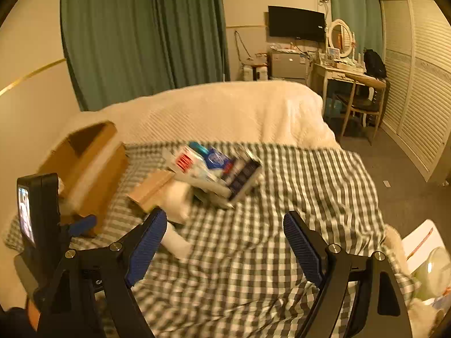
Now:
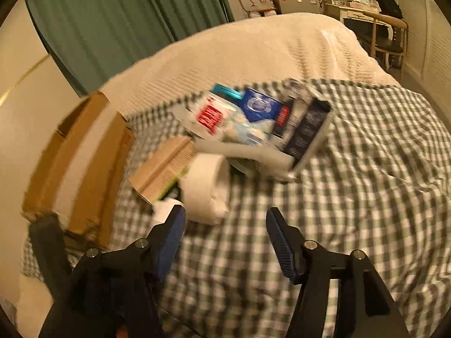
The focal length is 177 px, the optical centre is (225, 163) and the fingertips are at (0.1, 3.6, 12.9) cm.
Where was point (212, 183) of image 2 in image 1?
[180, 200]
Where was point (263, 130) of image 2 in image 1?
[215, 175]
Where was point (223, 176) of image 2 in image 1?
[188, 197]
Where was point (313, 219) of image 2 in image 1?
[238, 231]
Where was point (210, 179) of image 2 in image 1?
[180, 197]
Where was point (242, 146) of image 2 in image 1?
[200, 182]
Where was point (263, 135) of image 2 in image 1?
[215, 177]
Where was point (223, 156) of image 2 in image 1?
[189, 184]
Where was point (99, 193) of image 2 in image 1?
[101, 196]
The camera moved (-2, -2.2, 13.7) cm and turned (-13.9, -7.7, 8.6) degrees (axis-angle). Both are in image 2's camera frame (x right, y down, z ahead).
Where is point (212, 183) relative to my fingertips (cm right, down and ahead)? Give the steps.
In image 1: (180, 200)
Lens distortion: small
Corrected for the turn = (180, 200) rotated by (13.9, 7.7, -8.6) degrees = (208, 161)
Shift in y = 161 − 183 = -22 px
Pixels from centre = 161 − 163 = -2 px
Depth = (focal length × move down − pixels from centre × move ahead) / shift = (177 × (-2.2) − (-2) × 13.7) / (-22) = (-389.4 − (-27.4)) / (-22) = -362 / (-22) = 16.5 cm
Right of the camera = (x − centre x) × depth / focal length = (212 − 225) × 16.5 / 177 = -1.2 cm
Down from the camera = (y − centre y) × depth / focal length = (183 − 163) × 16.5 / 177 = 1.9 cm
Offset = (right, down, depth) − fingertips = (-1.2, 1.9, 16.5) − (0.1, 3.6, 12.9) = (-1.3, -1.7, 3.6) cm
Between the fingers? no
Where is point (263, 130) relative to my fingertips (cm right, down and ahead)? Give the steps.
In image 1: (215, 175)
Lens distortion: too large to triangulate
Depth ≈ 20.9 cm
Right of the camera ≈ 4.7 cm
Down from the camera ≈ -4.0 cm
Offset = (right, down, depth) − fingertips = (4.7, -4.0, 20.9) − (0.1, 3.6, 12.9) = (4.6, -7.6, 8.0) cm
Between the fingers? no
